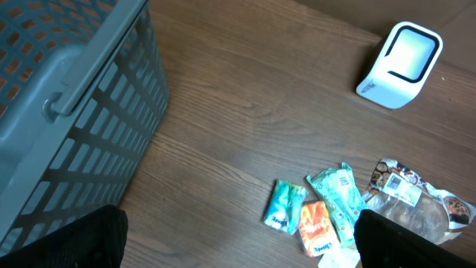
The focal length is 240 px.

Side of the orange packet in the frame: right.
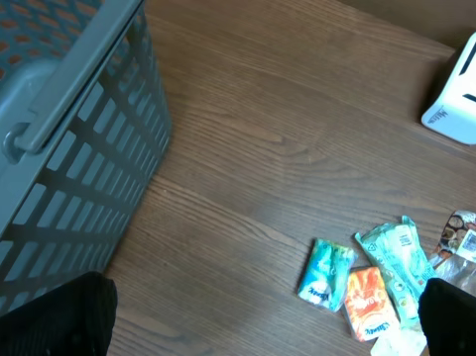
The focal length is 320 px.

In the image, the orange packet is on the right.
